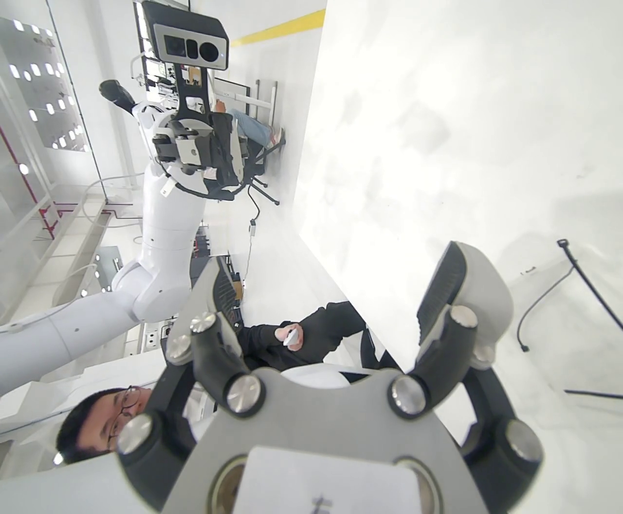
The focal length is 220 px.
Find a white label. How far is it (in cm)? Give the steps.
Pixel: (280, 481)
Edges: (242, 480), (416, 480)
Size in pixels = 416 - 242 = 174 px
Actual size: about 3.6 cm
Distance = focal length * actual size / size in pixels = 220 * 3.6 / 174 = 4.6 cm
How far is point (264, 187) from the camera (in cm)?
282.9
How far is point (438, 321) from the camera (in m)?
0.074
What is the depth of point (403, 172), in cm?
27.6
